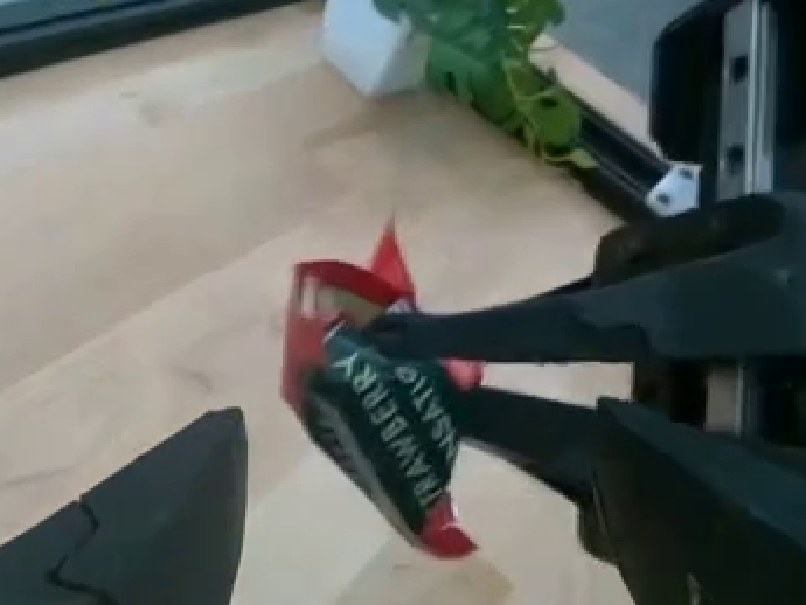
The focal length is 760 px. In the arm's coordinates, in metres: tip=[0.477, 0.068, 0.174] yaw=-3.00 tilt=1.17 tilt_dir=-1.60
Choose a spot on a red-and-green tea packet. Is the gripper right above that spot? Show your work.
Red-and-green tea packet: pixel (381, 405)
Spot straight below the gripper: (361, 488)
Gap right in the picture ≈ 0.001 m
Gap up in the picture ≈ 0.011 m
Picture right, in the arm's axes = (cos(yaw), sin(yaw)) = (cos(-3.00), sin(-3.00)) = (-0.990, -0.141)
Picture up, in the arm's axes = (-sin(yaw), cos(yaw)) = (0.141, -0.990)
Move = gap right × picture right + gap up × picture up = 0.001 × (-0.990, -0.141) + 0.011 × (0.141, -0.990) = (0.001, -0.011) m
Target = tip + move = (0.477, 0.068) + (0.001, -0.011) = (0.478, 0.057) m
Distance to move = √(0.001² + (-0.011)²) = 0.011 m
Lined up (within 0.02 m)? 0.011 < 0.02, so yes
